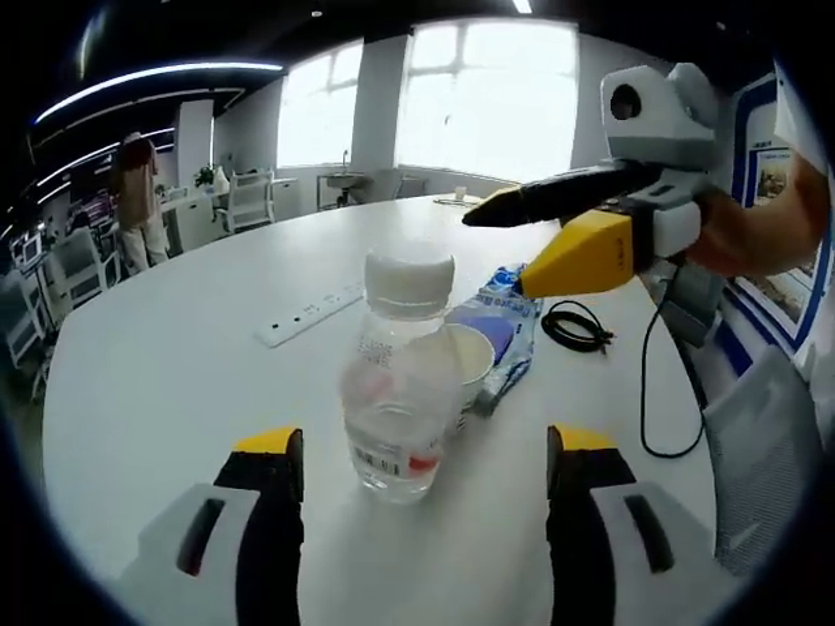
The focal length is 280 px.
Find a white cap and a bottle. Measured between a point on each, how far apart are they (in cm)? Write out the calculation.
White cap: at (410, 279), depth ~ 8.6 cm
Bottle: at (401, 378), depth ~ 10.0 cm
Difference in the image plane ~ 3.5 cm
Depth difference = 10.0 - 8.6 = 1.4 cm
Total distance = sqrt(difference in the image plane**2 + depth difference**2) = sqrt(3.5**2 + 1.4**2) = 3.8 cm
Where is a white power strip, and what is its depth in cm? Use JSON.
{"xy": [277, 331], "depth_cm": 32.3}
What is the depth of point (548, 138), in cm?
185.4
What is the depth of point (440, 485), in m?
0.181
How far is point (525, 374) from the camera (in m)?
0.302
